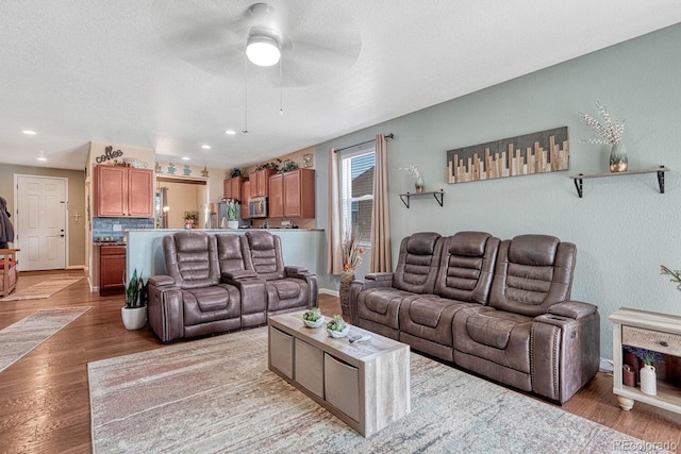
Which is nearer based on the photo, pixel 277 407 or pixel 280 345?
pixel 277 407

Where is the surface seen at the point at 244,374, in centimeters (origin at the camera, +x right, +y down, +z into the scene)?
(-77, 118, 267)

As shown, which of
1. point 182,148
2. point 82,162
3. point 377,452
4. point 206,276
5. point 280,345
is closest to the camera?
point 377,452

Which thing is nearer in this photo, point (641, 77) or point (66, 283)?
point (641, 77)

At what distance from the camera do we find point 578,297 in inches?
120

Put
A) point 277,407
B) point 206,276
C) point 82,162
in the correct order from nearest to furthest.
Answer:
point 277,407, point 206,276, point 82,162

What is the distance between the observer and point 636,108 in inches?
107

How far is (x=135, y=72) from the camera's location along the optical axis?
3.21 metres

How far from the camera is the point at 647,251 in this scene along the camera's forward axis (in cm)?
266

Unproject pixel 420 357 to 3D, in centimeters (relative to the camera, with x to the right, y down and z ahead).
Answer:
(72, 117, 300)

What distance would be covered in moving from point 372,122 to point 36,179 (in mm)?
8821

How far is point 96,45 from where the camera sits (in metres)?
2.71

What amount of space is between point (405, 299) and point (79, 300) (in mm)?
5309

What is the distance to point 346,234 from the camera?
530 centimetres

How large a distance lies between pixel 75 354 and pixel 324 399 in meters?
2.57

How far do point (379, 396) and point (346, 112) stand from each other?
11.5 feet

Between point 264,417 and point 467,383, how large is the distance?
4.91 ft

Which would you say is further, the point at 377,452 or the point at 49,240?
the point at 49,240

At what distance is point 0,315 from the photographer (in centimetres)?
449

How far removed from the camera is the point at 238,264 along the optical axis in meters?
4.48

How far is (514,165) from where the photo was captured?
3436mm

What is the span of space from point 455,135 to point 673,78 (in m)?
1.85

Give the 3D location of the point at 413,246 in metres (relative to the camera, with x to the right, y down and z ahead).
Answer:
(0.85, 0.22, 3.93)
